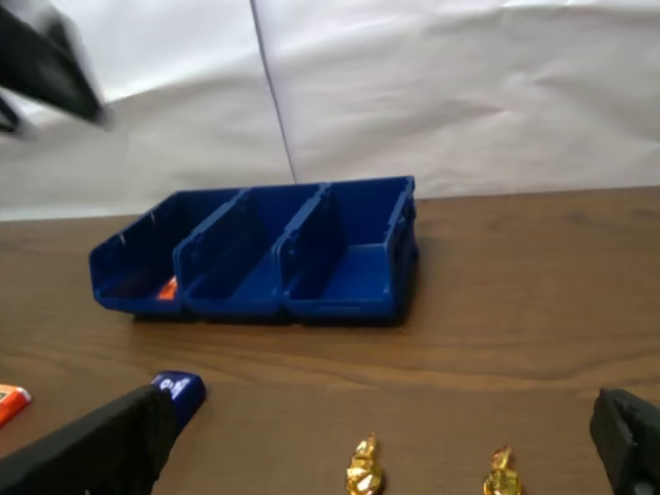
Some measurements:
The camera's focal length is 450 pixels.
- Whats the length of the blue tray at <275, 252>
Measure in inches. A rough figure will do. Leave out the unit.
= 13
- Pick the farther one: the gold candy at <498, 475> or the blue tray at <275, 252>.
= blue tray
